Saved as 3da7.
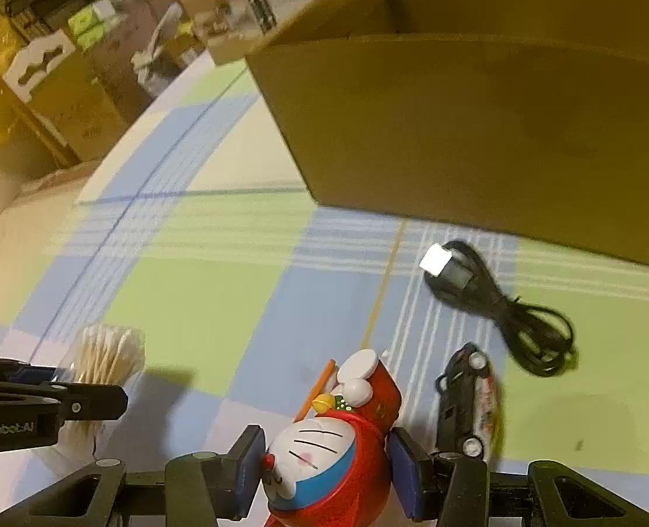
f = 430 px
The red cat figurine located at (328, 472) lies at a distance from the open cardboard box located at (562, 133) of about 0.18 metres.
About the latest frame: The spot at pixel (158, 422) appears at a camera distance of 0.24 metres.
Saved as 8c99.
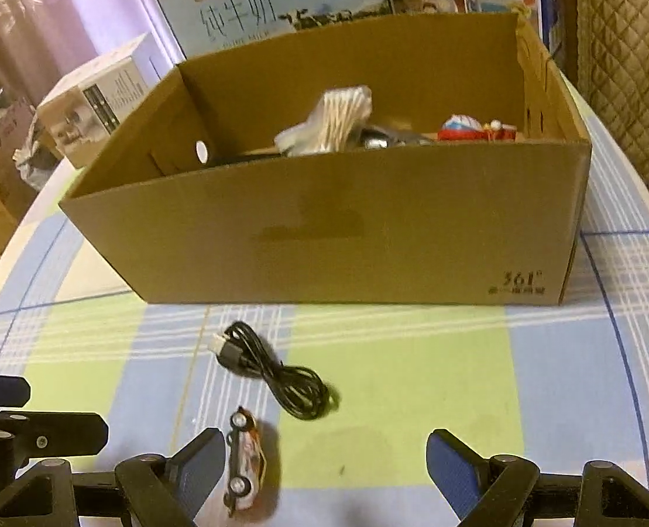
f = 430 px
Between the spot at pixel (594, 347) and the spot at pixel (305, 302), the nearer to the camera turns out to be the spot at pixel (594, 347).
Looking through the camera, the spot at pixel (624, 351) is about 0.22 metres away.
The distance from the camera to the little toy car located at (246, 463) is 0.22 metres.
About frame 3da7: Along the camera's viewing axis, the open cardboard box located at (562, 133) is 0.18 metres out.
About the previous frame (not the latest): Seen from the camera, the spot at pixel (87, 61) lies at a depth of 0.97 metres.
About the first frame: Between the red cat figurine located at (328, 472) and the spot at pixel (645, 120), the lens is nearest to the red cat figurine located at (328, 472).
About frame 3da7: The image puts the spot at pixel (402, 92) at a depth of 0.21 metres.
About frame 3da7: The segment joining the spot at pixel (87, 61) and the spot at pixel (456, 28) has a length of 1.04 metres.
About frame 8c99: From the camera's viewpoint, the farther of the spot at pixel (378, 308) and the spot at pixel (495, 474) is the spot at pixel (378, 308).
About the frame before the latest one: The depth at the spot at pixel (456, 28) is 0.35 metres.
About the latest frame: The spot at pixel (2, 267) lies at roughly 0.52 metres from the camera.
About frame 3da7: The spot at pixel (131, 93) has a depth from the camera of 1.10 metres.
